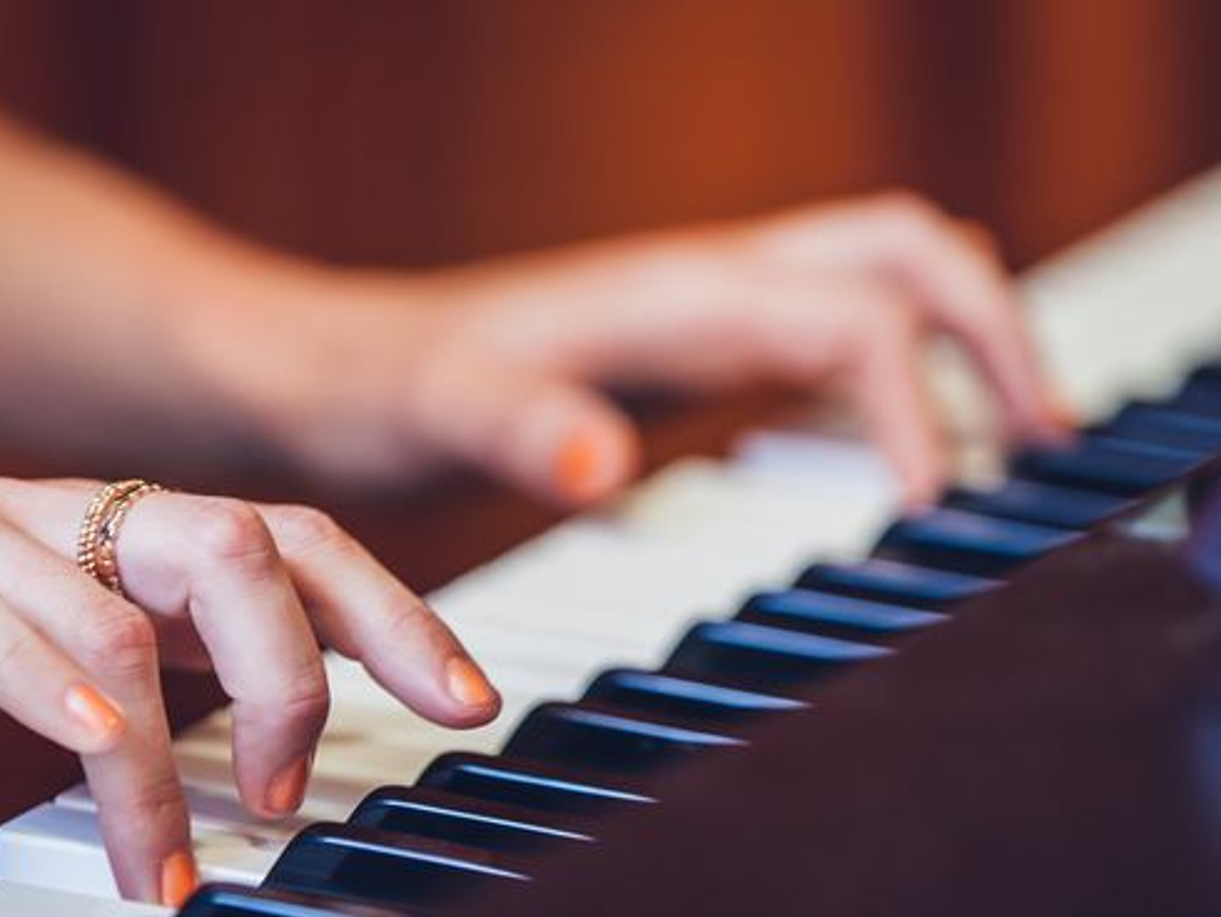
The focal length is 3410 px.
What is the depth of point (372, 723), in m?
0.675
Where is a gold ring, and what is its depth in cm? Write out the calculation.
Location: (108, 529)
Edge pixels: (90, 576), (128, 479)
Apparent size = sqrt((128 - 90)**2 + (576 - 479)**2) = 104 px
Physical size ~ 1.9 cm
Distance = focal length * physical size / apparent size = 3410 * 1.9 / 104 = 62.3 cm
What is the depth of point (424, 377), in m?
0.935
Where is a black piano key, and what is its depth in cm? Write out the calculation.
Location: (387, 868)
Edge pixels: (277, 860), (527, 875)
Apparent size = sqrt((527 - 277)**2 + (875 - 860)**2) = 250 px
Physical size ~ 4.2 cm
Distance = focal length * physical size / apparent size = 3410 * 4.2 / 250 = 57.3 cm
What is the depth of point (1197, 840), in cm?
54.2
